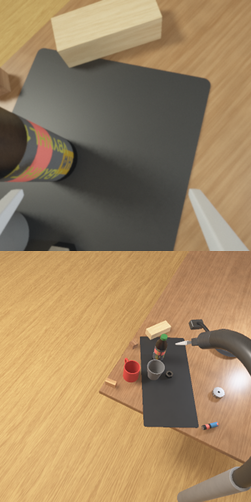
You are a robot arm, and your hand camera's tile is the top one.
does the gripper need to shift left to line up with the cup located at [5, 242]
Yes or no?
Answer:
yes
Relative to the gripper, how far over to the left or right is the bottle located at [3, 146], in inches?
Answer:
From here, 2.6 in to the left.
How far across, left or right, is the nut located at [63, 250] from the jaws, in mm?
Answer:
It comes to 53 mm to the left.
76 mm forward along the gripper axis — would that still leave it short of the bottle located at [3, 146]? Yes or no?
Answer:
no
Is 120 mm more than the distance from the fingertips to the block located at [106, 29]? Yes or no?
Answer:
no
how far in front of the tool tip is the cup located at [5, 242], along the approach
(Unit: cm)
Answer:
5.1 cm.
